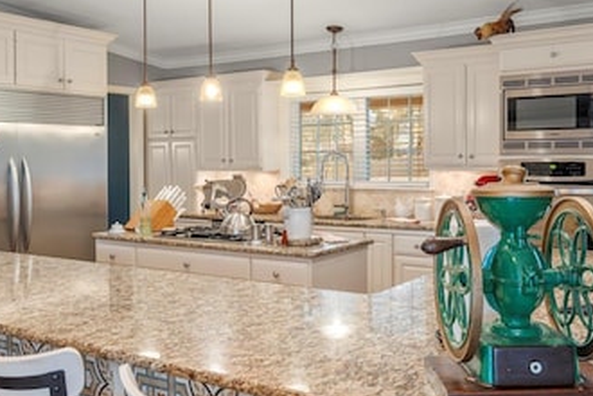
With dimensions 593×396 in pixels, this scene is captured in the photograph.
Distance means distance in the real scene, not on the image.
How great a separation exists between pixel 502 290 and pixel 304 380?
1.48 ft

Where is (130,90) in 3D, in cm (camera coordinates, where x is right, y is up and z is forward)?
(-175, 113, 662)

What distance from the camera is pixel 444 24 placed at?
17.6ft

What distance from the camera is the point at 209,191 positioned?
19.6ft

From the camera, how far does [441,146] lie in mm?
5230

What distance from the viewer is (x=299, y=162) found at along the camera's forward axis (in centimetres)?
632

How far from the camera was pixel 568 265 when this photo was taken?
1245 mm

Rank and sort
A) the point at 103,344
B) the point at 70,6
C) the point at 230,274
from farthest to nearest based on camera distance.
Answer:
the point at 70,6
the point at 230,274
the point at 103,344

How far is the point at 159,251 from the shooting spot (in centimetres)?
428

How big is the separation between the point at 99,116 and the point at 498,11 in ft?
11.3

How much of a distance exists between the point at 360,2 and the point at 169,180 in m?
2.91

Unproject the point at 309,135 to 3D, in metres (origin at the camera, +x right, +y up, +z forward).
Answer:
(0.13, 0.62, 6.27)

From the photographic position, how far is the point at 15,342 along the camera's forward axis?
2.30 meters

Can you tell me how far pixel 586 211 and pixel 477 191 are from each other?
0.66 ft

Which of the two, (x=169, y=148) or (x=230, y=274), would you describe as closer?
(x=230, y=274)

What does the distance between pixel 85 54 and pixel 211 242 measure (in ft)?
7.67

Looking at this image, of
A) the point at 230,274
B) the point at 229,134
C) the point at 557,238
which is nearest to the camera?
the point at 557,238

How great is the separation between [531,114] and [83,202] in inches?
143

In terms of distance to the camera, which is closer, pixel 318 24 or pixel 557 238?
pixel 557 238

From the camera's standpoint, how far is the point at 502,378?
3.92ft

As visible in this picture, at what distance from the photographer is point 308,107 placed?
6.27m

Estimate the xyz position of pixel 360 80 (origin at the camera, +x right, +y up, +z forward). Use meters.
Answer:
(0.59, 1.10, 5.90)

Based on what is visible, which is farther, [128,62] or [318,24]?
[128,62]
